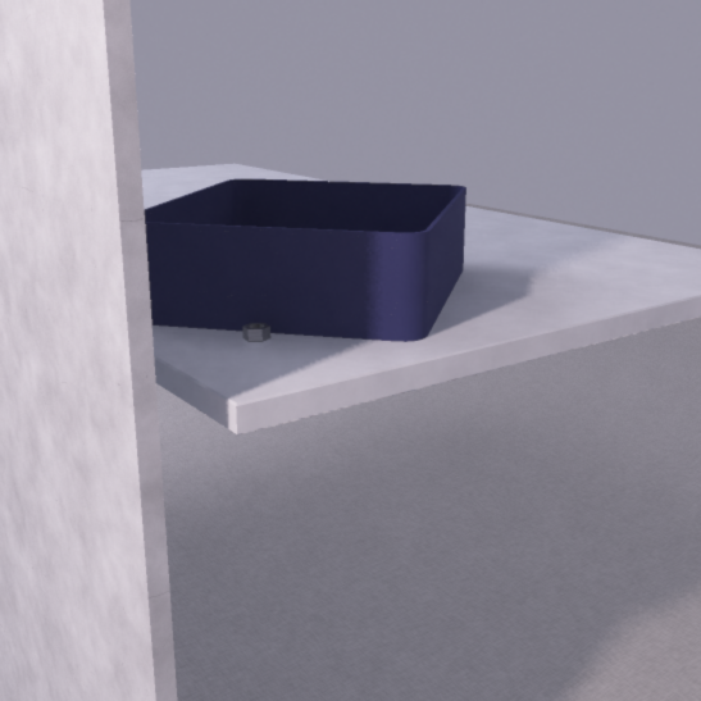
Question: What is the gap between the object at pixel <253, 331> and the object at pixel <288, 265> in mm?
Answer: Approx. 8 mm.

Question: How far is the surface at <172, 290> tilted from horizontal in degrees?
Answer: Approx. 90°.

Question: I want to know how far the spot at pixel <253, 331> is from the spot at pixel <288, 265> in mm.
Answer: Approx. 79 mm.

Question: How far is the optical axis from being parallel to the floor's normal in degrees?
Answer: Approx. 73°.

